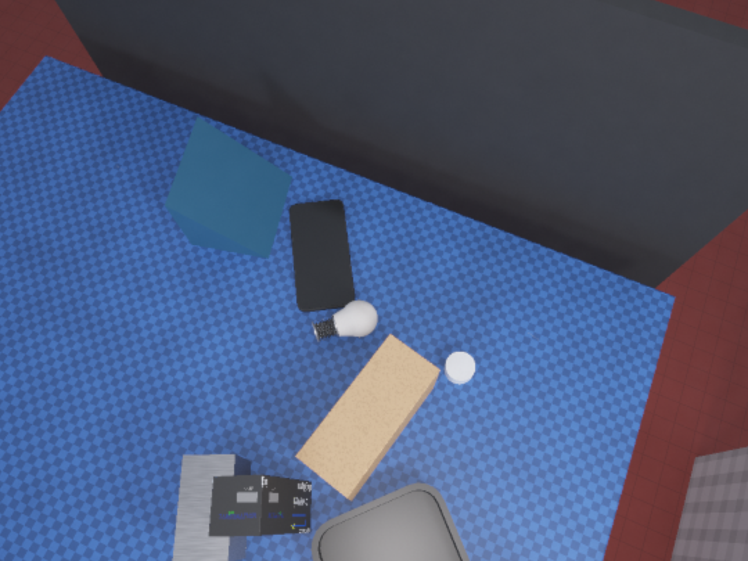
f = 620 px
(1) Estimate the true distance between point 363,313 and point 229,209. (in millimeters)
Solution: ~206 mm
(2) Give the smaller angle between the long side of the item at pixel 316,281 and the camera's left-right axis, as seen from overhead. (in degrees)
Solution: ~83 deg
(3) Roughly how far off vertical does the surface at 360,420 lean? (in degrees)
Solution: ~90 deg
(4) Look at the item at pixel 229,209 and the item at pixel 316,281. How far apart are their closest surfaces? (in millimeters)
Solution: ~10 mm
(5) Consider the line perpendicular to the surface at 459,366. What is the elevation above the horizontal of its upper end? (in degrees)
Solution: ~90 deg
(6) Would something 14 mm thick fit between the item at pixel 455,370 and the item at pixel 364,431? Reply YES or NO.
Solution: YES
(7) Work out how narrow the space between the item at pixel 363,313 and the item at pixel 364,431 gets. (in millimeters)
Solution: ~31 mm
